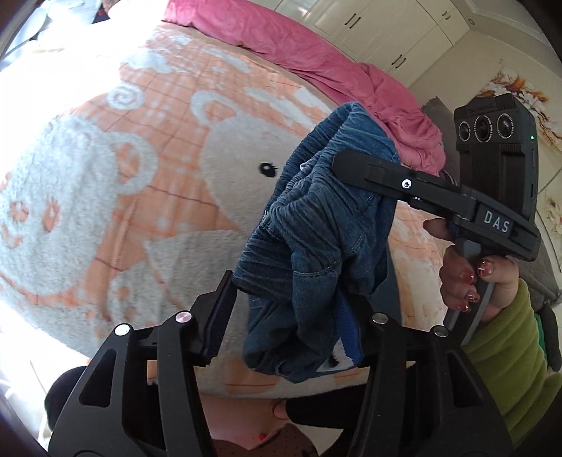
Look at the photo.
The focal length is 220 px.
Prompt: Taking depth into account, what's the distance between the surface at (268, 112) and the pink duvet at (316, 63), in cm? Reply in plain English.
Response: Measured in 3D, the distance from the surface at (268, 112) to the pink duvet at (316, 63) is 52.6 centimeters.

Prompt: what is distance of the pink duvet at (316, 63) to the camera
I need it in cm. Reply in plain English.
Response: Seen from the camera, the pink duvet at (316, 63) lies at a depth of 66.1 centimeters.

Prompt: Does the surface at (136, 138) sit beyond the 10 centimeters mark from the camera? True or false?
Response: true

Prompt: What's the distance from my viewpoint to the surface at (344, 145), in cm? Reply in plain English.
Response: In this image, the depth of the surface at (344, 145) is roughly 11.0 centimeters.

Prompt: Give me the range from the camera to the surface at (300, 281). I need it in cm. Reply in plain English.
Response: Measured from the camera, the surface at (300, 281) is 10.1 centimeters away.

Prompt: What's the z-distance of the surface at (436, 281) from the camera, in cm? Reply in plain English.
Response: The surface at (436, 281) lies at roughly 41.2 centimeters from the camera.

